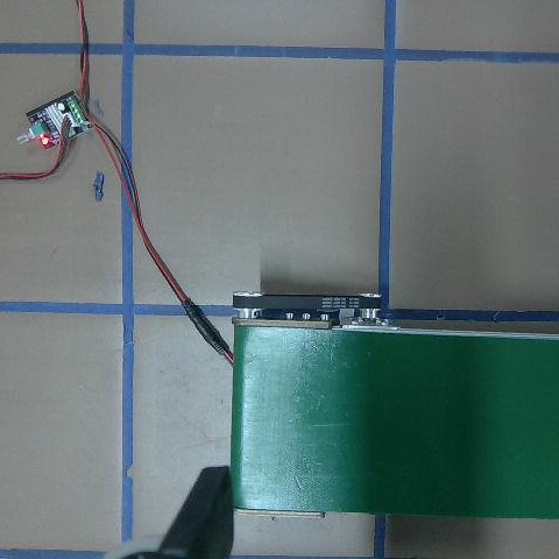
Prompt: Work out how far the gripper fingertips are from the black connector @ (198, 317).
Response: 0.376 meters

